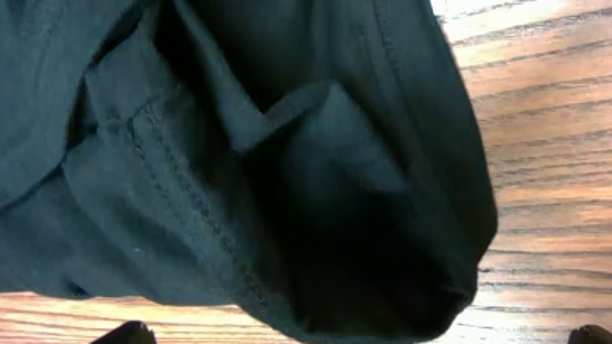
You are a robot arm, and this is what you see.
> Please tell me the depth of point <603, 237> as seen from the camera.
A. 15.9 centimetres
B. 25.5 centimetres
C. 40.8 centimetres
A. 15.9 centimetres
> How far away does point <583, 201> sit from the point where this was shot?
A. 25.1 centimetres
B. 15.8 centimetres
B. 15.8 centimetres
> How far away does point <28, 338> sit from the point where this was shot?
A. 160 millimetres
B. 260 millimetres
B. 260 millimetres
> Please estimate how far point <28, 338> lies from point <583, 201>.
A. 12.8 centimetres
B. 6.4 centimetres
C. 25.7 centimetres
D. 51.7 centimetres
C. 25.7 centimetres
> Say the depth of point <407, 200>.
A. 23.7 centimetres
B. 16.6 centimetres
B. 16.6 centimetres
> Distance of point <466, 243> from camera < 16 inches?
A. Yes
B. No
A. Yes
